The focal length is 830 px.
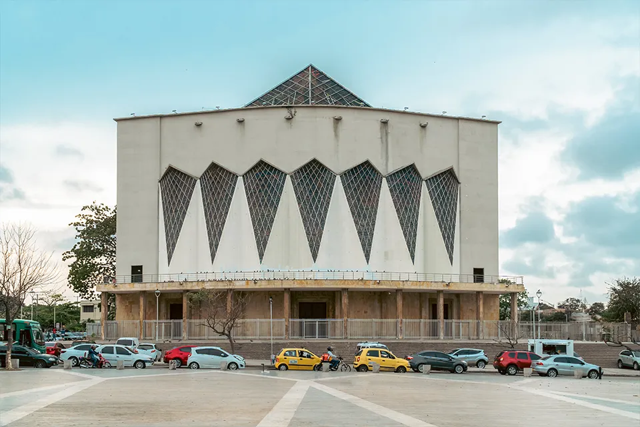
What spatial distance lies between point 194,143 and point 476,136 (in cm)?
2124

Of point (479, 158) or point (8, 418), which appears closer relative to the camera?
point (8, 418)

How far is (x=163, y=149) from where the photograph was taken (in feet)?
200

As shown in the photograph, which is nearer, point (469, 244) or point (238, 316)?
point (238, 316)

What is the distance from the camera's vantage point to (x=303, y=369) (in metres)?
40.0

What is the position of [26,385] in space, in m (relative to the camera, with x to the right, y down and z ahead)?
(-9.86, 5.79, 27.73)

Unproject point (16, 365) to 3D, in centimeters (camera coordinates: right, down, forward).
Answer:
(-1468, 733, 3994)

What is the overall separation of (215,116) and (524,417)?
1723 inches

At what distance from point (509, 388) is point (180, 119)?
1509 inches

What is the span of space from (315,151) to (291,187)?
3019mm

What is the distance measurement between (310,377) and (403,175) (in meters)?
28.5

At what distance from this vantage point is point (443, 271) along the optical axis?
60281mm

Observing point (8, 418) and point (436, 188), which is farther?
point (436, 188)

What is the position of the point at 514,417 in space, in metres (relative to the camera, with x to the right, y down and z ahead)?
(4.60, 4.82, 19.53)

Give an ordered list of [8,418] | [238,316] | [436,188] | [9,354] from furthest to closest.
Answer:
[436,188] → [238,316] → [9,354] → [8,418]

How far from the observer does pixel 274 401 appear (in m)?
22.8

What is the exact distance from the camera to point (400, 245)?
58656 millimetres

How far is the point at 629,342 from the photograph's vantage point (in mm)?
56125

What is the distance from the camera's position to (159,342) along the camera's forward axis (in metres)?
52.5

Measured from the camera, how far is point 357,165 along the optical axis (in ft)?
191

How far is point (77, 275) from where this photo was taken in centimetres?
6750

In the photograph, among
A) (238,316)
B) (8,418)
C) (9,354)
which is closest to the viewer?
(8,418)

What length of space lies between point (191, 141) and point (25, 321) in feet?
60.2
